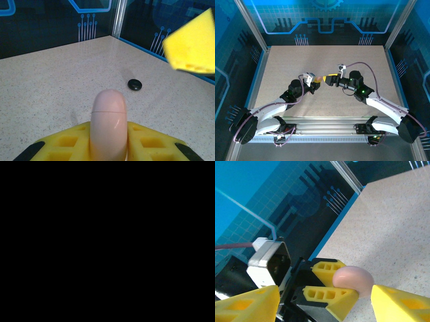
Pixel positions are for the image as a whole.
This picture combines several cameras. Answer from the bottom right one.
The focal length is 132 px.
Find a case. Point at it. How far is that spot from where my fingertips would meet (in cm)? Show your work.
Where the fingertips would meet: pixel (324, 291), depth ≈ 9.3 cm
Case: pixel (354, 280), depth ≈ 14.2 cm
Forward = object depth - fingertip depth = 14.2 - 9.3 = 4.9 cm
Right of the fingertips ≈ 3.3 cm
Down from the fingertips ≈ 0.6 cm
Straight-line distance = sqrt(forward^2 + right^2 + down^2) = sqrt(4.9^2 + 3.3^2 + 0.6^2) = 5.9 cm
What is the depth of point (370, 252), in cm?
44.0
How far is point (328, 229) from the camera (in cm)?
79.6
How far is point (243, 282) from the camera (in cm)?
18.8
